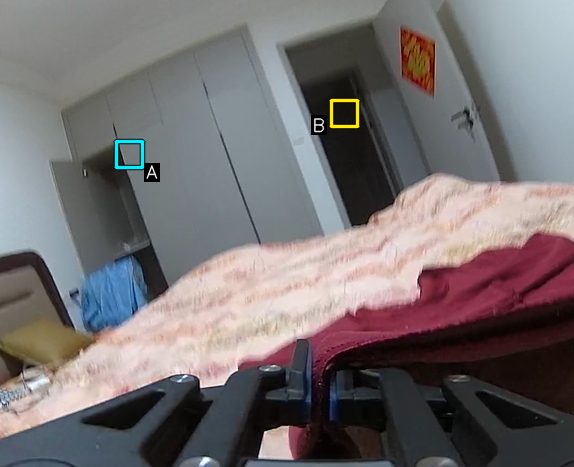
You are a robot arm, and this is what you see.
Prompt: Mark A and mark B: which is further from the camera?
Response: mark B

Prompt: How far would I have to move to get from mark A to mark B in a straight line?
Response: 265 cm

